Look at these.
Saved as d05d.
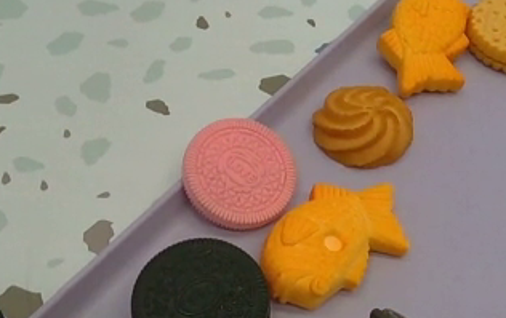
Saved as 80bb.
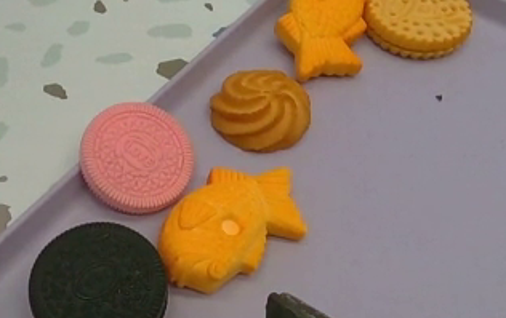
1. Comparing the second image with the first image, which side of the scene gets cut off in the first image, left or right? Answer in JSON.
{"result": "right"}
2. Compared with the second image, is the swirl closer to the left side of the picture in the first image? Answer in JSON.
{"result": "no"}
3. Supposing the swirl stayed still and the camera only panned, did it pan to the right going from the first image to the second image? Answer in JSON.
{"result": "yes"}
